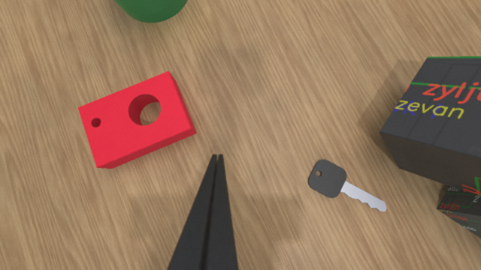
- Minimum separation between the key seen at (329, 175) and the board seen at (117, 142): 3.4 inches
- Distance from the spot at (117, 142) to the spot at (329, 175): 5.7 inches
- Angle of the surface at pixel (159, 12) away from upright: 6°
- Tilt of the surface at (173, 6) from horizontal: 84°
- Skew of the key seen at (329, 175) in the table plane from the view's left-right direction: 29°
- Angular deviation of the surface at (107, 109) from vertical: 90°
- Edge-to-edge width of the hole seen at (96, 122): 0.3 inches
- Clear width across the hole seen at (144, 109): 0.9 inches
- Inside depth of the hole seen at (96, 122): 0.4 inches
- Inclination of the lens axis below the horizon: 80°
